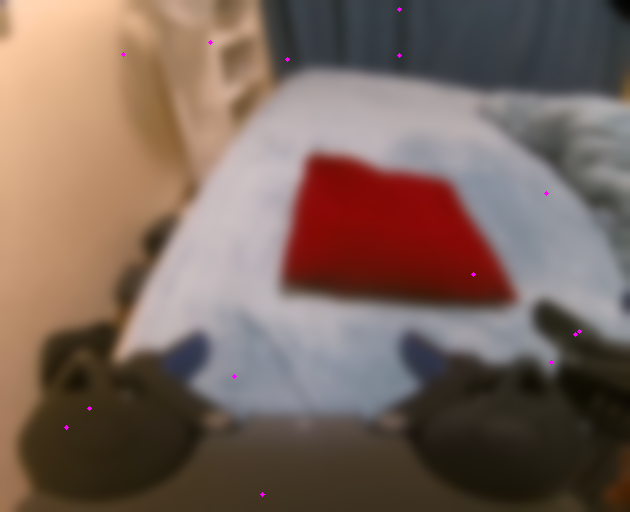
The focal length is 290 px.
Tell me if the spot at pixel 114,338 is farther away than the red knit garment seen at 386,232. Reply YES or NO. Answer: YES
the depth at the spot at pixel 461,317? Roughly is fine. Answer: 37 centimeters
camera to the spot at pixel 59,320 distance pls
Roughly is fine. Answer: 61 centimeters
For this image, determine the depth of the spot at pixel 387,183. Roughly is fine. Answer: 45 centimeters
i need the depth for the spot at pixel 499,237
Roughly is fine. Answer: 48 centimeters
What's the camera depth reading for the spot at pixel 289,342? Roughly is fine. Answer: 36 centimeters
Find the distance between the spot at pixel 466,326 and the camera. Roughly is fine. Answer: 36 centimeters
